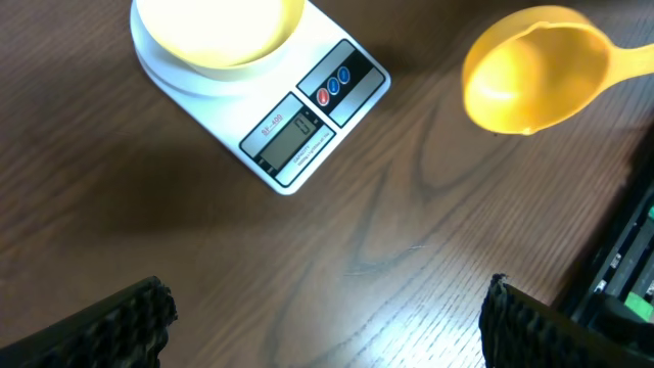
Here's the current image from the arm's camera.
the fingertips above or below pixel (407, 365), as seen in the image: above
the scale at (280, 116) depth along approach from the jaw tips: 8 inches
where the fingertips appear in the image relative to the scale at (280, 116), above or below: below
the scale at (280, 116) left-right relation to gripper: left
